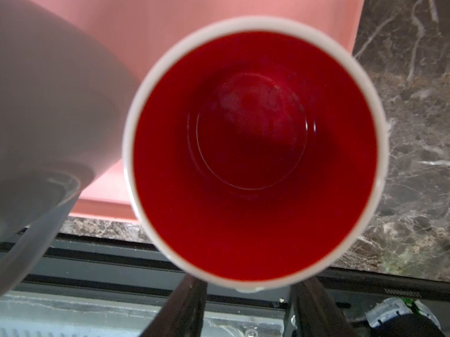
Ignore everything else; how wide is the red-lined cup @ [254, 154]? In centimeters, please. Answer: Looks like 8.0cm.
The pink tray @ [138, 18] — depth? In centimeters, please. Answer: Looks like 12.2cm.
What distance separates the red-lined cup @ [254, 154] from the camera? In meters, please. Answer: The depth is 0.136m.
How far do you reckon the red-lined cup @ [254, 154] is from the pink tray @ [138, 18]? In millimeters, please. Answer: About 107mm apart.
